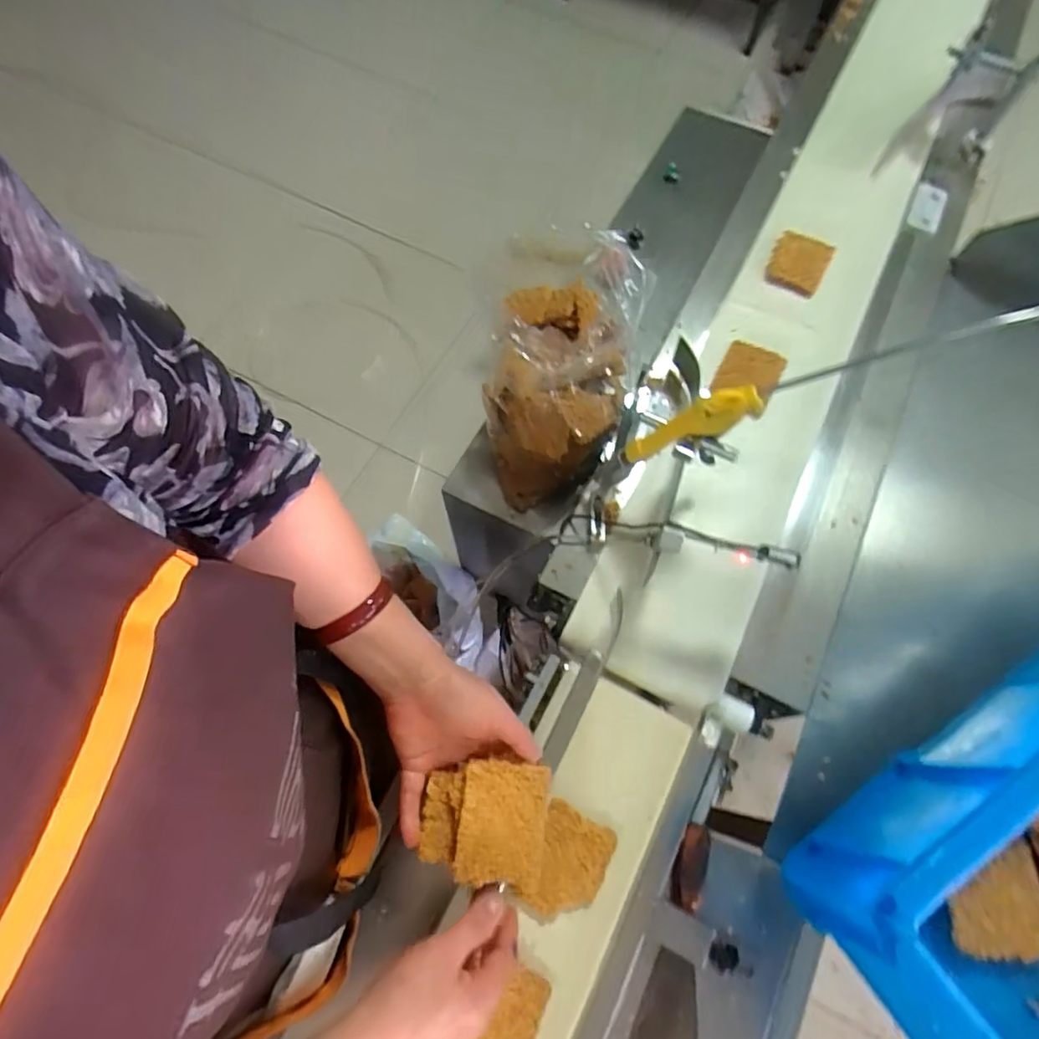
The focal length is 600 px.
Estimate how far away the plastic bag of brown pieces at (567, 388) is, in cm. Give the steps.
Edge pixels: (595, 234), (532, 509)
True size ≈ 32.2 cm
Size in pixels = sqrt((595 - 532)^2 + (509 - 234)^2) = 282 px
Distance = focal length * true size / size in pixels = 600 * 32.2 / 282 = 68.5 cm
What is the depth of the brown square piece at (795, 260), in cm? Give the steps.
Edge pixels: (770, 252), (824, 274)
True size ≈ 7.7 cm
Size in pixels = sqrt((824 - 770)^2 + (274 - 252)^2) = 58 px
Distance = focal length * true size / size in pixels = 600 * 7.7 / 58 = 79.7 cm
